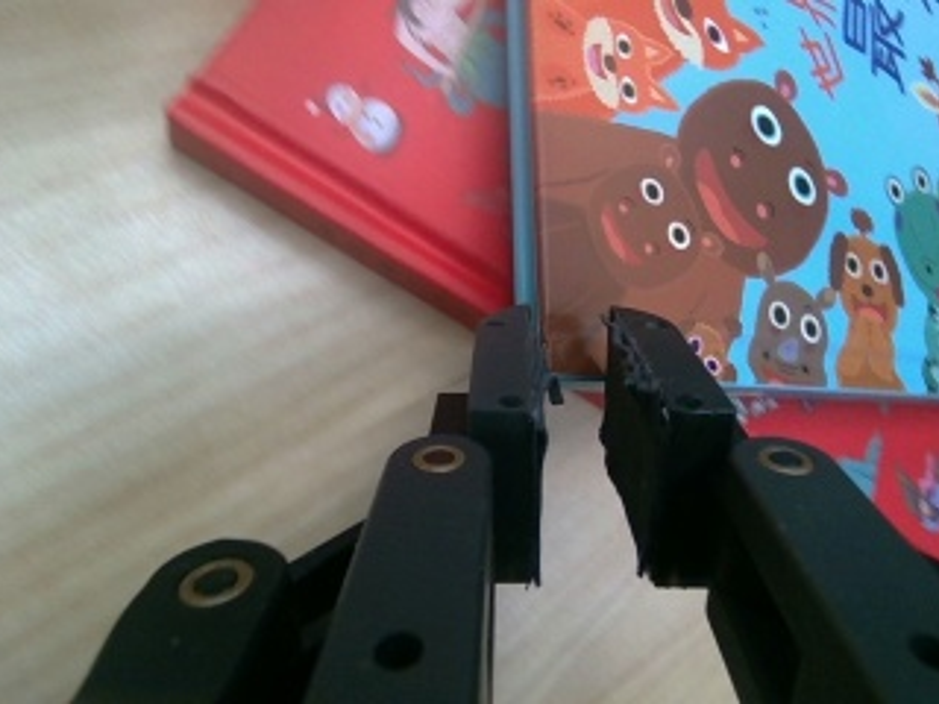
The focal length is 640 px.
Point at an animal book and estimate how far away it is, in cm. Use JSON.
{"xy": [817, 177], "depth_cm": 16.1}
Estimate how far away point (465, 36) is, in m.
0.126
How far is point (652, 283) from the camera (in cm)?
12.5
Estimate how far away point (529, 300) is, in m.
0.109
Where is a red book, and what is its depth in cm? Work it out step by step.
Location: (341, 110)
Endpoints: (203, 162), (506, 162)
Size in the image = 506 - 203 = 303 px
Actual size ~ 5.4 cm
Distance = focal length * actual size / size in the image = 640 * 5.4 / 303 = 11.4 cm
